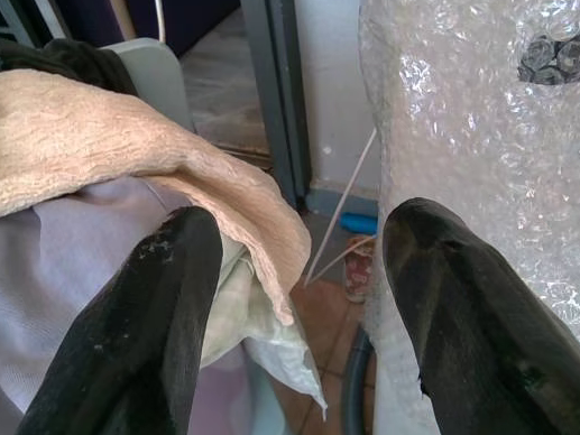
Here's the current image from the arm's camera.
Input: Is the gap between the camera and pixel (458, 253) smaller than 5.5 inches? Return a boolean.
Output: true
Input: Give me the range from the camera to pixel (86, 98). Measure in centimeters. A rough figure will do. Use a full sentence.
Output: Looking through the camera, pixel (86, 98) is about 22 centimeters away.
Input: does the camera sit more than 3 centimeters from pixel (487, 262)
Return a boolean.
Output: true
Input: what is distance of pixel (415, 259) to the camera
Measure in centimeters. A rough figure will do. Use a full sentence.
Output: The range from the camera to pixel (415, 259) is 9 centimeters.
